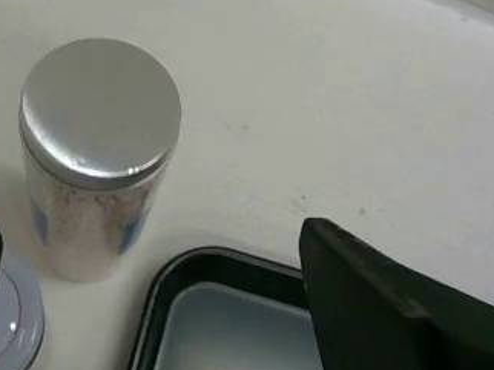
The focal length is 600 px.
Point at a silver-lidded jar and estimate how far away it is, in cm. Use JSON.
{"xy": [102, 105], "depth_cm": 21.2}
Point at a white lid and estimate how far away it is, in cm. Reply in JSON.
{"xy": [16, 318], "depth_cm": 23.0}
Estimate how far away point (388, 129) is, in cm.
41.1
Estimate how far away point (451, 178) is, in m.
0.40
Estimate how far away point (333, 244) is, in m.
0.12
